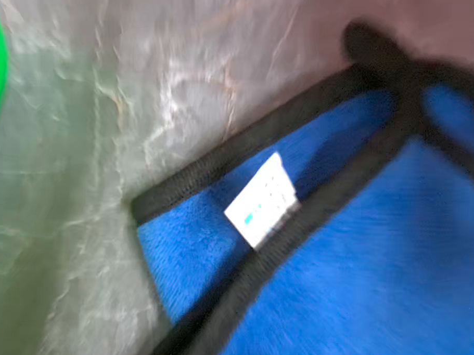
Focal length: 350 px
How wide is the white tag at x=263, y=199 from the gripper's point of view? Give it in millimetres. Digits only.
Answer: 16
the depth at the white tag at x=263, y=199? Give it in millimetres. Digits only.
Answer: 121
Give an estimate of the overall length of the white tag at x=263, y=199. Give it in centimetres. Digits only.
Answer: 2.6
